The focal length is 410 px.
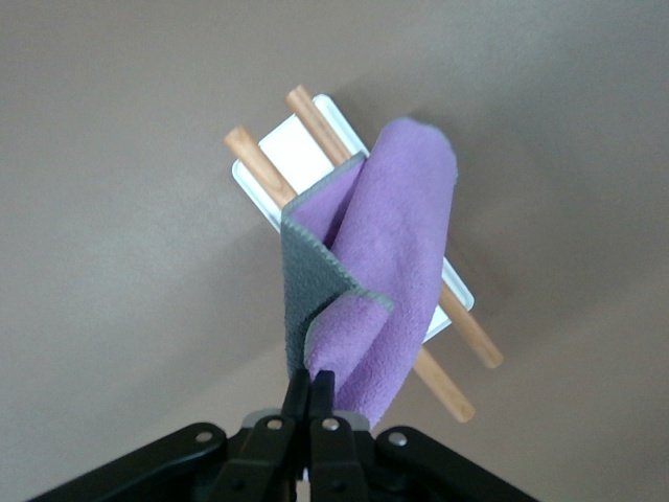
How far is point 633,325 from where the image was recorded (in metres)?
0.410

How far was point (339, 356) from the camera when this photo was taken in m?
0.169

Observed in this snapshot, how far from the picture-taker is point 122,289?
0.374 metres

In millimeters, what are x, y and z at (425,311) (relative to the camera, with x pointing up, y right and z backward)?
(-29, 47, -215)

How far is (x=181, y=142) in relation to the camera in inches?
13.73

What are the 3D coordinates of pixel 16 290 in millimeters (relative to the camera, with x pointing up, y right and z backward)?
(-32, -295, -368)

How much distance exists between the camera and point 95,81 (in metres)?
0.334

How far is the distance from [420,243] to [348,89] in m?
0.184

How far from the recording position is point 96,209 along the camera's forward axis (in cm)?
35.7

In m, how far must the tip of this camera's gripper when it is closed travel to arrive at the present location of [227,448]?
0.056

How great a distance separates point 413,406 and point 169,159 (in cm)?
33.5

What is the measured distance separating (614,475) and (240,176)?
51.2 cm

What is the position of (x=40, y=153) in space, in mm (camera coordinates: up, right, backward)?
(88, -255, -344)

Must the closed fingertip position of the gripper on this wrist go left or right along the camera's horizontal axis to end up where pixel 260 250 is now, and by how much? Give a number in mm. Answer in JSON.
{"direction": "left", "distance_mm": 60}

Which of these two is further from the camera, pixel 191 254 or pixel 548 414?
pixel 548 414

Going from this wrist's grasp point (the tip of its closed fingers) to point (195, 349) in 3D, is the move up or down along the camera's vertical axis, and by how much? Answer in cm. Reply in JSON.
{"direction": "down", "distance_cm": 2.9}

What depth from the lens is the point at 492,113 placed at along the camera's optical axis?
358mm

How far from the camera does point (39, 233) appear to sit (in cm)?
35.8

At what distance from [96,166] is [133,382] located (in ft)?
0.678

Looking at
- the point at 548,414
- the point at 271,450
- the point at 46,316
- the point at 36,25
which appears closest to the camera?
the point at 271,450

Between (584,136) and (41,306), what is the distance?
524 mm

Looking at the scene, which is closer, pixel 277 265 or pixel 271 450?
pixel 271 450

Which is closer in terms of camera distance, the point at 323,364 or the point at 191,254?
the point at 323,364

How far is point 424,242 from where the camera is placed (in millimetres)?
229

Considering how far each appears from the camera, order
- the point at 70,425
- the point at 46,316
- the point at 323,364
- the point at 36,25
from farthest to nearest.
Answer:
1. the point at 70,425
2. the point at 46,316
3. the point at 36,25
4. the point at 323,364

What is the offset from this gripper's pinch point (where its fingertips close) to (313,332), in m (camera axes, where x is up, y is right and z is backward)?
(0.028, -0.001, -0.015)

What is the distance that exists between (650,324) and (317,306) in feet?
1.304
